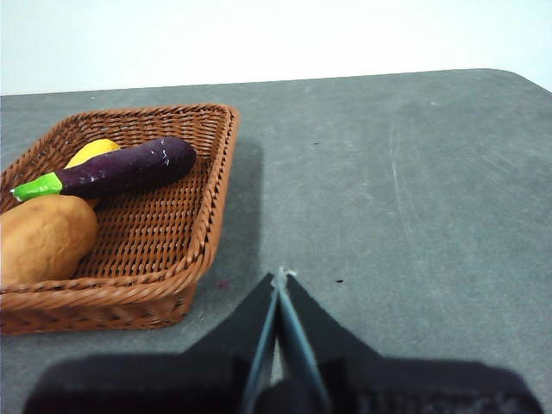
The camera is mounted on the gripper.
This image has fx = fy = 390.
(1) Depth-wise, which is further back, the potato at (x=43, y=239) or the corn cob at (x=93, y=153)? Tell me briefly.
Solution: I think the corn cob.
(2) Please determine how far apart the potato at (x=43, y=239) and the eggplant at (x=122, y=169) are. Tell me briefly.
Solution: roughly 0.099 meters
(3) dist the surface at (x=189, y=156) to the corn cob at (x=93, y=153)? Tell me briefly.
Solution: Close to 0.088 meters.
(4) Of the surface at (x=279, y=161) and the eggplant at (x=122, y=169), which is a longer way from the camera? Tell me briefly.
Solution: The surface at (x=279, y=161), by depth.
(5) Give me the depth of the surface at (x=223, y=302). Tell me briefly.
Solution: 0.282 meters from the camera.
(6) Please report the distance between the lens and the surface at (x=189, y=156). Tell me briefly.
Solution: 0.399 meters or so.
